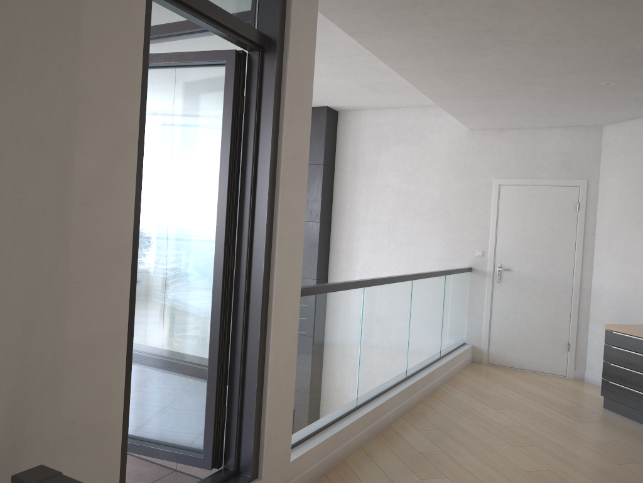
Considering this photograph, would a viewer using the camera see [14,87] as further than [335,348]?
No

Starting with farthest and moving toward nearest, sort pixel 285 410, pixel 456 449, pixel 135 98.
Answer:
pixel 456 449, pixel 285 410, pixel 135 98

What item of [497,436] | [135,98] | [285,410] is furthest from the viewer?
[497,436]

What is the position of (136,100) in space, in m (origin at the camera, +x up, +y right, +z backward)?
(0.47, -0.62, -1.86)

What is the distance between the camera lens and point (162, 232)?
280cm

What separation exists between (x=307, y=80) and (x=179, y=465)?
2.12 meters

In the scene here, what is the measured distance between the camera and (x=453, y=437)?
13.1ft

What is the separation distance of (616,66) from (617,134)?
1979 mm

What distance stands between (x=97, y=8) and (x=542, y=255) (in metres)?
5.49

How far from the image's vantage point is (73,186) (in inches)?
65.8

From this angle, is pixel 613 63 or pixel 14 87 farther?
pixel 613 63

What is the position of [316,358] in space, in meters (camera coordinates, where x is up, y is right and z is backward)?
(-0.69, -0.03, -3.30)

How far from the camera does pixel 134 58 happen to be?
1840mm

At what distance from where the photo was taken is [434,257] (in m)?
6.71

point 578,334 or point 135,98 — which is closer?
point 135,98

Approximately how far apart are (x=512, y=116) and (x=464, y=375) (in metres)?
2.72

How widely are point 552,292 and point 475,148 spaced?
1835 millimetres

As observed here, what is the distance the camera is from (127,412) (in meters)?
1.95

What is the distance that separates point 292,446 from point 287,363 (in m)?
0.58

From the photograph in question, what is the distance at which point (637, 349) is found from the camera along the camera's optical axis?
459cm

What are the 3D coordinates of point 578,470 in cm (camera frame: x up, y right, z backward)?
(-145, 163, -354)

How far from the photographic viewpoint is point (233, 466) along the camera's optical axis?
2.70m

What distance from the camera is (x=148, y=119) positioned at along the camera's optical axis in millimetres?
2828
